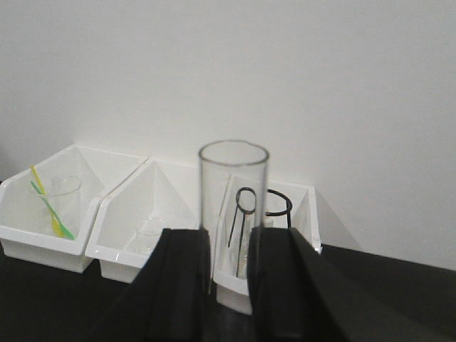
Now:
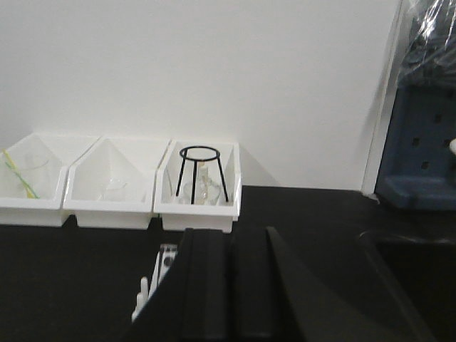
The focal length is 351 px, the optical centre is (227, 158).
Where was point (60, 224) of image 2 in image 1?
[80, 270]
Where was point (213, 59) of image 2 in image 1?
[297, 80]
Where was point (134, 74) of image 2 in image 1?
[196, 89]
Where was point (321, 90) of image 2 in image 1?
[442, 134]
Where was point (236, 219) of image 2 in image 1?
hidden
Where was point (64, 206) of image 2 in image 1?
[86, 253]
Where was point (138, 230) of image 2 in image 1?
hidden
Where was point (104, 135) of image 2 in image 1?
[152, 158]
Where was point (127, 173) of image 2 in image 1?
[172, 205]
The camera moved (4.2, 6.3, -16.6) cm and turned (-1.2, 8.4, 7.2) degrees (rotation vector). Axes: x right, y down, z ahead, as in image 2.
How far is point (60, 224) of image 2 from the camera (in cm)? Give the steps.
In image 1: (80, 270)
Lens distortion: small
Corrected for the turn = (80, 270) rotated by (1.2, -8.4, -7.2) degrees = (33, 292)
Parallax in y = 292 − 224 = 68 px
Pixels from centre = 292 − 158 = 134 px
Depth = (focal length × move down − pixels from centre × move ahead) / parallax = (351 × 6.3 − 134 × (-16.6)) / 68 = (2211.3 − (-2224.4)) / 68 = 4435.7 / 68 = 65.2 cm
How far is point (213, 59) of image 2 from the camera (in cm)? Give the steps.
In image 1: (297, 80)
Lens distortion: small
Corrected for the turn = (297, 80) rotated by (1.2, -8.4, -7.2) degrees = (234, 69)
Parallax in x = 234 − 213 = 21 px
Pixels from centre = 234 − 227 = 7 px
Depth = (focal length × move right − pixels from centre × move ahead) / parallax = (351 × 4.2 − 7 × (-16.6)) / 21 = (1474.2 − (-116.2)) / 21 = 1590.4 / 21 = 75.7 cm
